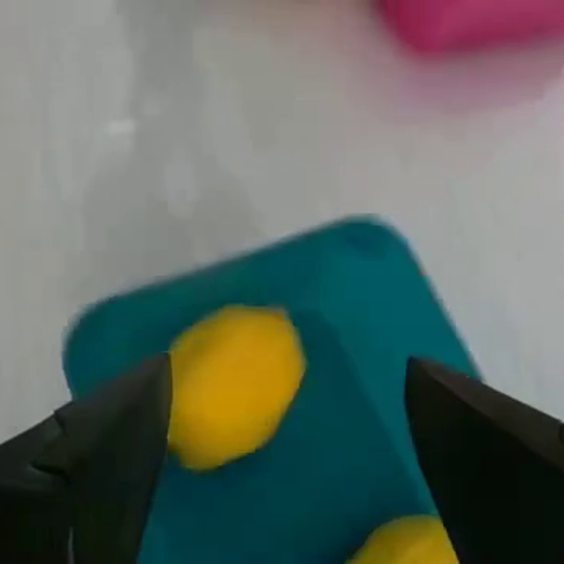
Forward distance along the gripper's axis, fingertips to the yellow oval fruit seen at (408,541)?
That'd be 39 mm.
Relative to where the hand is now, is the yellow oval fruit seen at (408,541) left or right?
My answer: right.
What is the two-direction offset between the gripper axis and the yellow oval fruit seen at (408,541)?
Go 47 mm right and 91 mm down.
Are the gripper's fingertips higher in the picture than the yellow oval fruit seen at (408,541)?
Yes.
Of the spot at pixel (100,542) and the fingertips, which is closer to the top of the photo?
The fingertips are nearer the top of the photo than the spot at pixel (100,542).
